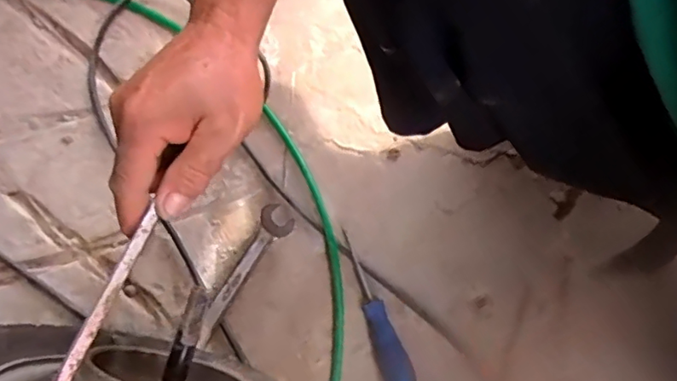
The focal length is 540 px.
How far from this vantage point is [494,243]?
59.1cm

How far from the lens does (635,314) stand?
599 mm

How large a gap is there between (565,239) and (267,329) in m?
0.34

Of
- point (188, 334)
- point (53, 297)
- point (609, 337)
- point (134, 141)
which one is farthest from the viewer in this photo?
point (609, 337)

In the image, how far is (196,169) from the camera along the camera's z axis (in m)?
0.32

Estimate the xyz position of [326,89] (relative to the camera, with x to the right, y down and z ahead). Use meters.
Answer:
(-0.013, -0.117, 0.625)

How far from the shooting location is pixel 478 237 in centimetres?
59.0

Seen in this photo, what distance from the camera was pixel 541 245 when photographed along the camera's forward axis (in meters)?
0.59

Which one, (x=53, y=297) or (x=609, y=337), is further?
(x=609, y=337)

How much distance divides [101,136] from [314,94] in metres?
0.23

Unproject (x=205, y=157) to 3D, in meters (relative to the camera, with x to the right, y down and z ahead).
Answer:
(-0.078, -0.020, 0.320)

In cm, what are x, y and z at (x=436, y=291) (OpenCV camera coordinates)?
(10.2, 10.6, 56.7)

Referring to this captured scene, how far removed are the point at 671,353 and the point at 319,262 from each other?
1.324 ft

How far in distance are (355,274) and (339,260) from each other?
0.02 metres

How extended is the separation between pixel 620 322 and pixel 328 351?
1.063 ft

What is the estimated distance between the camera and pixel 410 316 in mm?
555

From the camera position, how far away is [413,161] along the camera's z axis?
23.88 inches

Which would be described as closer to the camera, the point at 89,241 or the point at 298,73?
the point at 89,241

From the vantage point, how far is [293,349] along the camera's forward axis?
0.55 meters

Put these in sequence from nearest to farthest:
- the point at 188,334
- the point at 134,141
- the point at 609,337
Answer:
the point at 134,141 → the point at 188,334 → the point at 609,337

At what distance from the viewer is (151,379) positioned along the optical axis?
1.341 ft

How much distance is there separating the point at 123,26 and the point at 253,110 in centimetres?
35.7
